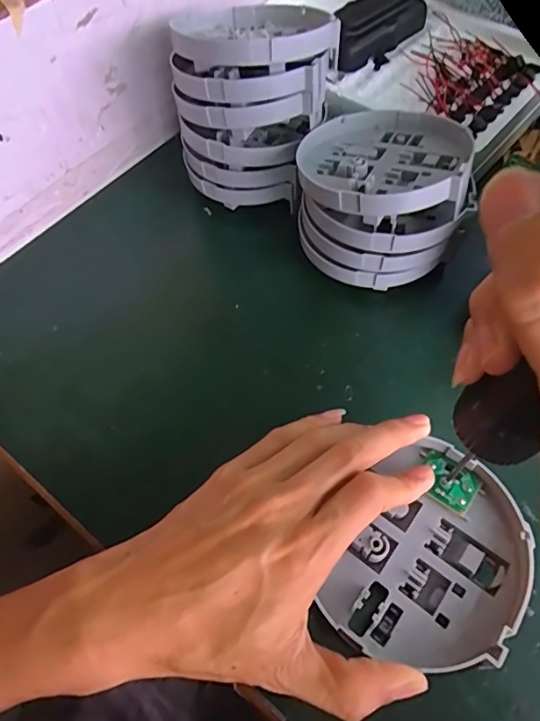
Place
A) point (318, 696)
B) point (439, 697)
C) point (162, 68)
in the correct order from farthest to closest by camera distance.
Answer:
point (162, 68) > point (439, 697) > point (318, 696)

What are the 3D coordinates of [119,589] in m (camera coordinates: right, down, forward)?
(-0.064, 0.098, 0.214)

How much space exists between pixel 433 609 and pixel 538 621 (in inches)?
2.12

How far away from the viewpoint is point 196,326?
0.488 meters

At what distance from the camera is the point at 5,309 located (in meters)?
0.373

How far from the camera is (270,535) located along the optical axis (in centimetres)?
21.3

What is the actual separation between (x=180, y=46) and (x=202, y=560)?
0.297 meters

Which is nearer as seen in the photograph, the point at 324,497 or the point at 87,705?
the point at 324,497

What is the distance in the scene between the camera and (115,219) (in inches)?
15.68

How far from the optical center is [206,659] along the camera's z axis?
20.7 centimetres

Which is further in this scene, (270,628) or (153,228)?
(153,228)

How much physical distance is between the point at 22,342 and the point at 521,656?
0.389 meters

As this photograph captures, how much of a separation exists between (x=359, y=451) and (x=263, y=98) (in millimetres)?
223

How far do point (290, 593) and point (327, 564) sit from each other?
1.9 centimetres

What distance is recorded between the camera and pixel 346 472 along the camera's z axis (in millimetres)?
229

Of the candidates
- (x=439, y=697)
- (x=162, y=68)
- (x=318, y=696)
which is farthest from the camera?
(x=162, y=68)

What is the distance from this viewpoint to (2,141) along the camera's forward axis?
1.008 feet

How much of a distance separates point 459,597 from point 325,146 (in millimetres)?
276

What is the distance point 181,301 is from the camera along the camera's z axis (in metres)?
0.469

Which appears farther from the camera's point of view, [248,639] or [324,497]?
[324,497]

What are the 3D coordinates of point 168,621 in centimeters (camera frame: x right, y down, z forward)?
(-4.2, 10.8, 20.8)

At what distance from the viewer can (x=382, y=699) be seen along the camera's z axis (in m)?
0.199

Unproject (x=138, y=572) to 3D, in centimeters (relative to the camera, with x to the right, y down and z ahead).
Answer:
(-5.7, 9.2, 21.7)
